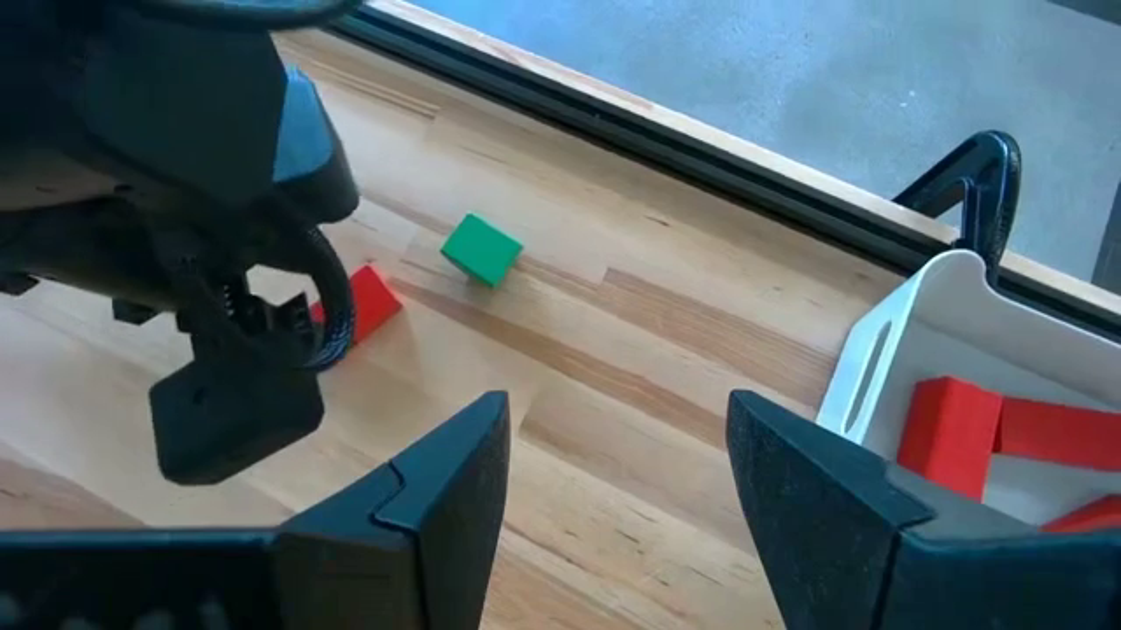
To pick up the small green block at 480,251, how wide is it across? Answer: 3.9 cm
